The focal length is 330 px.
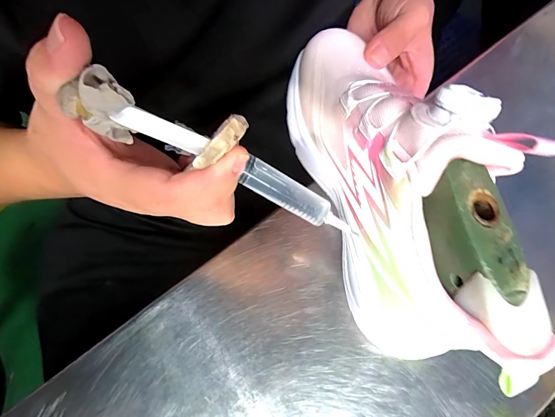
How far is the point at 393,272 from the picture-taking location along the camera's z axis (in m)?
0.176

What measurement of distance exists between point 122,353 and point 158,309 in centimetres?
3.9

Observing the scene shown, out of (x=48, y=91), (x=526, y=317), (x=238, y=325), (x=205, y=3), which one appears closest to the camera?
(x=526, y=317)

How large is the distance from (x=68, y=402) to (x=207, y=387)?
0.322 ft

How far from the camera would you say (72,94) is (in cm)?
15.7

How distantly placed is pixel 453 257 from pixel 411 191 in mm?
38

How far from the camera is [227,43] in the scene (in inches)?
9.12

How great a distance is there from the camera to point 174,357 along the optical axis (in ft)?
0.817

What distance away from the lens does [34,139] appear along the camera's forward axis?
0.629 ft

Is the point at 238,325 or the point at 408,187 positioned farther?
the point at 238,325

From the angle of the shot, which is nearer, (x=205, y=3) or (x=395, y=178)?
(x=395, y=178)

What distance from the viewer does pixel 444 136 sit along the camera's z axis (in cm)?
14.3

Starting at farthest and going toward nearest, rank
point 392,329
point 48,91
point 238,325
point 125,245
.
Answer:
point 125,245 > point 238,325 > point 392,329 > point 48,91

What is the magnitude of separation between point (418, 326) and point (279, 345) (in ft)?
0.363

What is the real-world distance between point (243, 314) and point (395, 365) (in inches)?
4.67

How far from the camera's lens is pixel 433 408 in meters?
0.214

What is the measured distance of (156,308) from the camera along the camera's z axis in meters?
0.264

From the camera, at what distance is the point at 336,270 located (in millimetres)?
259

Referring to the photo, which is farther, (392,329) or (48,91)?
(392,329)

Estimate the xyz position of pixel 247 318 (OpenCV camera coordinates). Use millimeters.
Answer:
(-22, 85, 254)

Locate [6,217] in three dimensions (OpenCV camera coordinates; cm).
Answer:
(-84.3, 3.3, 112.8)

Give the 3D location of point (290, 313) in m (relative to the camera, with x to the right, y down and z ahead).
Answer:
(0.011, 0.082, 0.253)

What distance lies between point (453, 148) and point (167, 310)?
0.748ft
